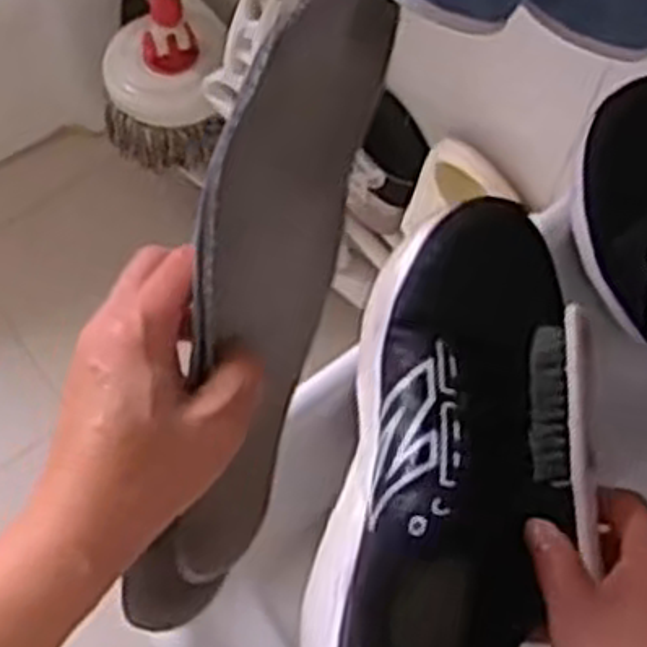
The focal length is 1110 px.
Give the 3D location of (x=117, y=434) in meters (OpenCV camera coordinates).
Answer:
(-0.073, 0.039, 0.391)

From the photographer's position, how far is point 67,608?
386 mm

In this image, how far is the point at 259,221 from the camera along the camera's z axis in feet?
1.49

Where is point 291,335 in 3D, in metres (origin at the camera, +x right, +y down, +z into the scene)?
(-0.014, 0.005, 0.479)

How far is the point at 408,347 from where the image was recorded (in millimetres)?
566

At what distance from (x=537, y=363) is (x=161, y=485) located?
0.709 ft

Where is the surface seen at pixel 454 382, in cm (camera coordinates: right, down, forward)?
(6.3, 2.8, 54.6)

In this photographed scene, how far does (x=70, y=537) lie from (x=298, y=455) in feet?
0.76

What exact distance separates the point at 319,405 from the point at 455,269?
0.10m

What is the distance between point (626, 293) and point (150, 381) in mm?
310

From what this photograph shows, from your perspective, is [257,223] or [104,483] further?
[257,223]

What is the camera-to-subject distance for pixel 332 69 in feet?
1.45

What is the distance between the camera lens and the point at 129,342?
0.41m

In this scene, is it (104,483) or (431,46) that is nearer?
(104,483)

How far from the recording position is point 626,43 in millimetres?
411

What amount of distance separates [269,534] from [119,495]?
21.9 centimetres

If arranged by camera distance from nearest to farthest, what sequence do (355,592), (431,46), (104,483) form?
(104,483) < (355,592) < (431,46)

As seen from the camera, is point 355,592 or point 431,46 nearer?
point 355,592

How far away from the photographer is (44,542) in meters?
0.38

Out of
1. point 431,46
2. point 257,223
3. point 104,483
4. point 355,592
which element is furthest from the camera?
point 431,46

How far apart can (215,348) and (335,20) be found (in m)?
0.14

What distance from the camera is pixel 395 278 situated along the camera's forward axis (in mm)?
586

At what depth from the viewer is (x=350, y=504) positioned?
577 millimetres
